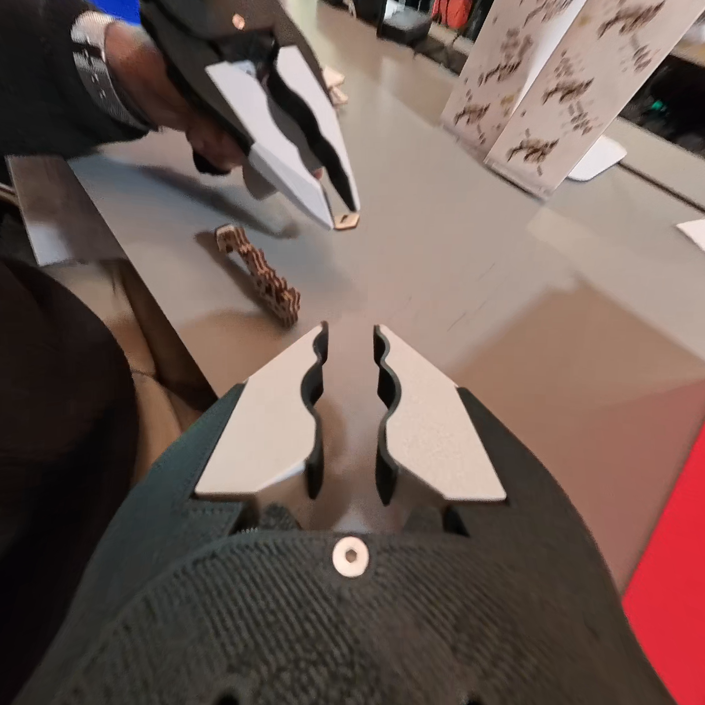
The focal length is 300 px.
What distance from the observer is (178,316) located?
0.659ft

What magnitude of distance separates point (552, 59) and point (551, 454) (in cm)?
38.2

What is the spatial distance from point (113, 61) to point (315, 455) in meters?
0.291

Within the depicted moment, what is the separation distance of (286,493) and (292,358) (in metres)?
0.049

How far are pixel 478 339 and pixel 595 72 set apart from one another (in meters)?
0.293

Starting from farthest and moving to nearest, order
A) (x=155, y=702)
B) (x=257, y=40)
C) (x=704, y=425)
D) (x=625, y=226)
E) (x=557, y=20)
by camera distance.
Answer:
1. (x=625, y=226)
2. (x=557, y=20)
3. (x=704, y=425)
4. (x=257, y=40)
5. (x=155, y=702)

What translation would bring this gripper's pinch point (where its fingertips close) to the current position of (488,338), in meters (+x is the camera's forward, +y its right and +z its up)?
(0.074, 0.104, -0.004)

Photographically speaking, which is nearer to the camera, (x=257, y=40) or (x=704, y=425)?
(x=257, y=40)

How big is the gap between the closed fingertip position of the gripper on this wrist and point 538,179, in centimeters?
32.2

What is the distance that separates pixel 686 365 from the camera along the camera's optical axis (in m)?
0.238

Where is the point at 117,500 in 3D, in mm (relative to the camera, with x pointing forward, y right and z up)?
(180, -143, -90)

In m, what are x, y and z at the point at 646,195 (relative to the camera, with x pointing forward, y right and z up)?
(0.375, 0.373, 0.199)

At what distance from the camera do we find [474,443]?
75mm

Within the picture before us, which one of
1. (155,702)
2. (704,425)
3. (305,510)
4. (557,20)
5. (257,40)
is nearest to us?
(155,702)

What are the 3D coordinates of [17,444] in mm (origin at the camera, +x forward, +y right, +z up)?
(140, -158, -44)

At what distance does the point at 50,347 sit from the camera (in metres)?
0.191

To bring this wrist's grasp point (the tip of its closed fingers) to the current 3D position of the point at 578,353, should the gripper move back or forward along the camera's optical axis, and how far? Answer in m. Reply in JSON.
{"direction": "forward", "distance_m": 0.078}

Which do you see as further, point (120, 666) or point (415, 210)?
point (415, 210)

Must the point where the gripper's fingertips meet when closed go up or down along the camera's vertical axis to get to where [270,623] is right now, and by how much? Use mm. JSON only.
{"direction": "down", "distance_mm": 53}

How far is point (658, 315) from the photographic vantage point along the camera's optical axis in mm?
265

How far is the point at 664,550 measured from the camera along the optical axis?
15.9cm

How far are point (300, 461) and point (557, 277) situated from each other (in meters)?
0.302

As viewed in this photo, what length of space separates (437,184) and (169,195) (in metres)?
0.266

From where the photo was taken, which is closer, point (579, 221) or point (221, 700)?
point (221, 700)

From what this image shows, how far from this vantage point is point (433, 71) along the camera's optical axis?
495mm

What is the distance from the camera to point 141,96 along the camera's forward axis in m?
0.207

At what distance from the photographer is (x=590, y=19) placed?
273mm
